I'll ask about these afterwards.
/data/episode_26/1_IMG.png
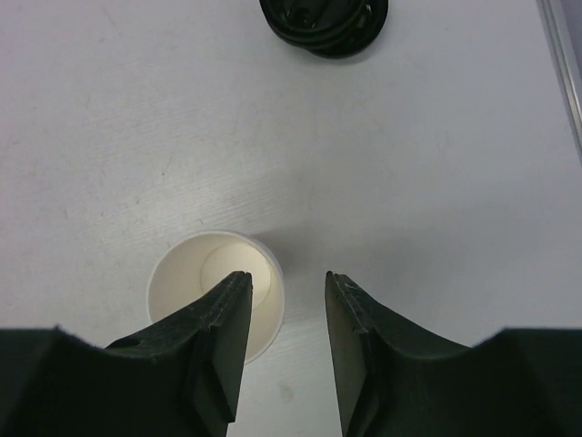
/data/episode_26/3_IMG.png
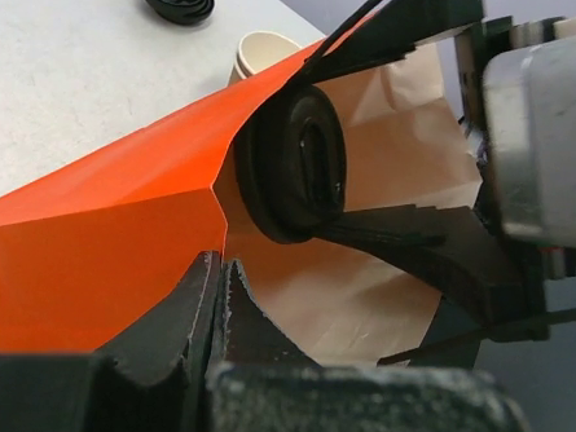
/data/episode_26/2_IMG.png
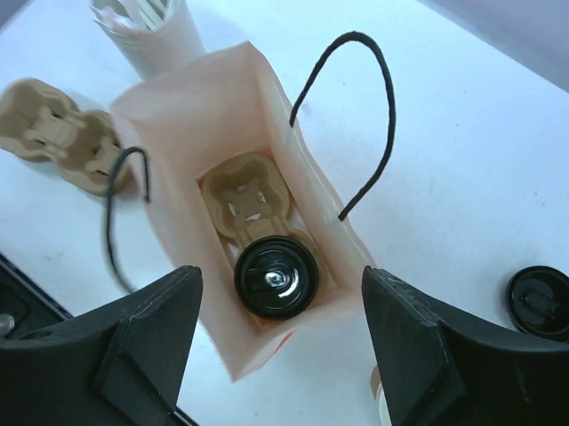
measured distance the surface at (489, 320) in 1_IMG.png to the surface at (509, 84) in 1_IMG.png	9.0 inches
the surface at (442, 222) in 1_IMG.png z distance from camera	13.4 inches
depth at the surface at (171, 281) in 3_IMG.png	6.6 inches
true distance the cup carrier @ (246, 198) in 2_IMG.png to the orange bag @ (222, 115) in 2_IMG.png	7.1 inches
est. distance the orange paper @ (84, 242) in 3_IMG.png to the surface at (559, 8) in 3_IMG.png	28.4 inches
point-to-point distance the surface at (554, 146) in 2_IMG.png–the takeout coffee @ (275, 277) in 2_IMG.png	18.2 inches
